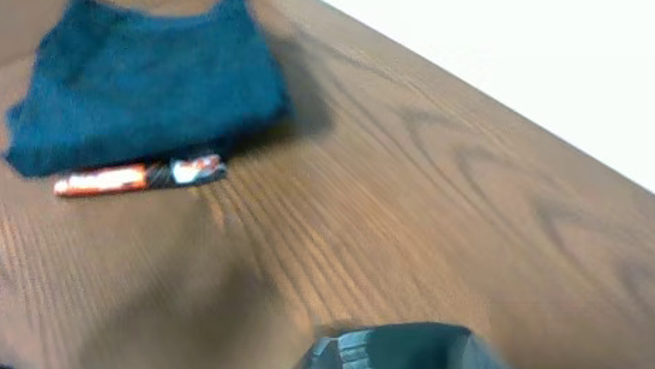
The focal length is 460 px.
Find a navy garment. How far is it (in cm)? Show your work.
Position in the image: (154, 86)
Endpoints: (30, 87), (271, 57)
Size in the image = √((271 − 30)² + (87 − 57)²) = 243 px
Actual size ≈ 27.8 cm
Depth = focal length × actual size / size in the image = 460 × 27.8 / 243 = 52.6 cm
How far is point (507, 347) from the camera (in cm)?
36.8
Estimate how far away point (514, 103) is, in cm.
54.9
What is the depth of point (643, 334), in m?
0.37
